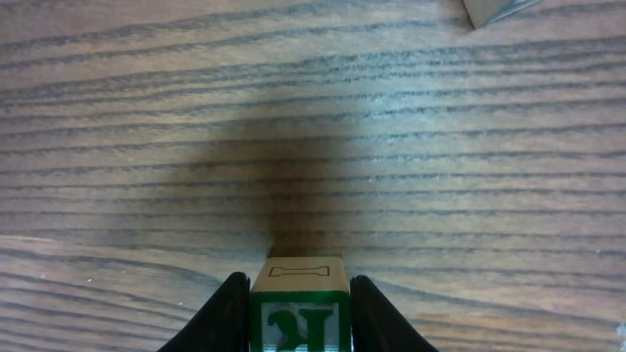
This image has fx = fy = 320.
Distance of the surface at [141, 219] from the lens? It's roughly 12.3 centimetres from the lens.
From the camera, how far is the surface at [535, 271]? Its depth is about 12.0 centimetres.
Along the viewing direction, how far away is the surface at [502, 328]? Roughly 12.2 centimetres from the viewpoint.
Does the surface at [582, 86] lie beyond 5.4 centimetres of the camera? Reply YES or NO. YES
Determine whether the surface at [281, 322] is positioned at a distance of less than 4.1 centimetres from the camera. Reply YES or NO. NO
